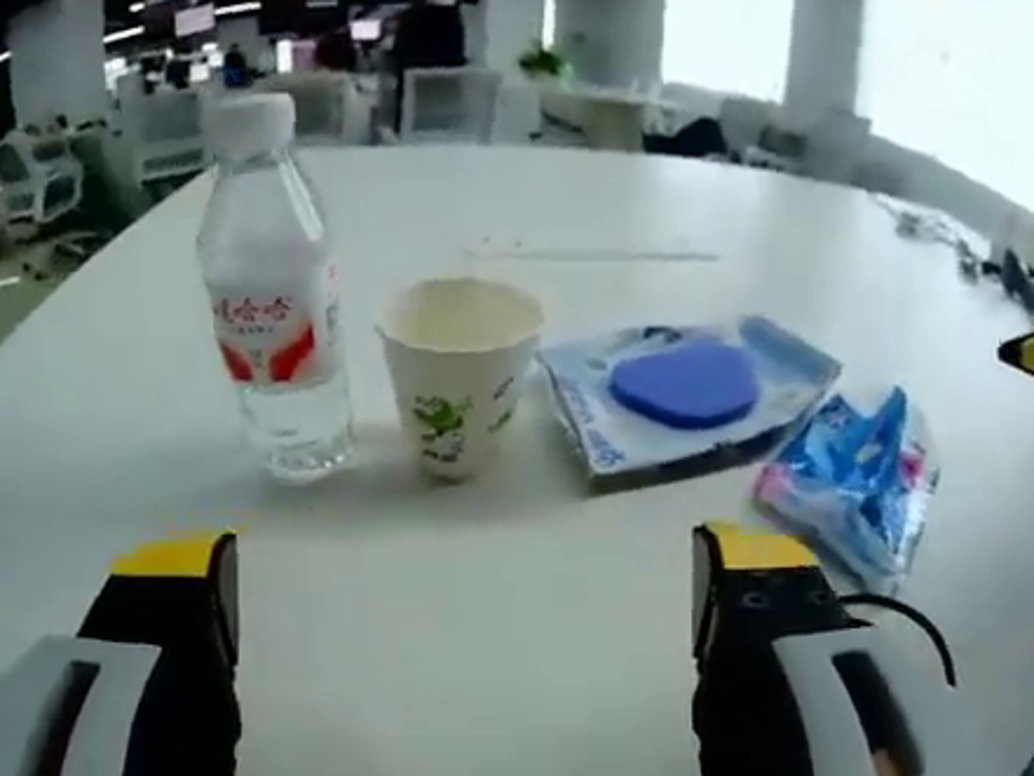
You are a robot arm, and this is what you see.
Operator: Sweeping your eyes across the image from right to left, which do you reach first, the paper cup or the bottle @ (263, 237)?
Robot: The paper cup.
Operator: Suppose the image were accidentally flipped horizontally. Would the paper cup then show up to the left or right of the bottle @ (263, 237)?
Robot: Left.
